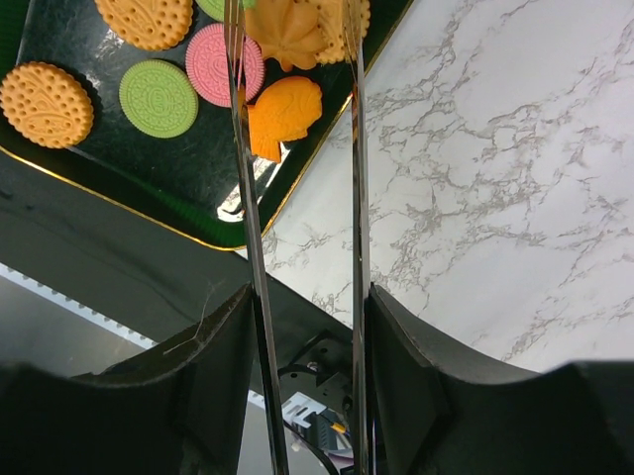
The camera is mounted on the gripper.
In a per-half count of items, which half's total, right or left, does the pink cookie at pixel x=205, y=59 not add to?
Right

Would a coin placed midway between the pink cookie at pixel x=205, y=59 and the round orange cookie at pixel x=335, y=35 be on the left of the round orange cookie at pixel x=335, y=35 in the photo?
Yes

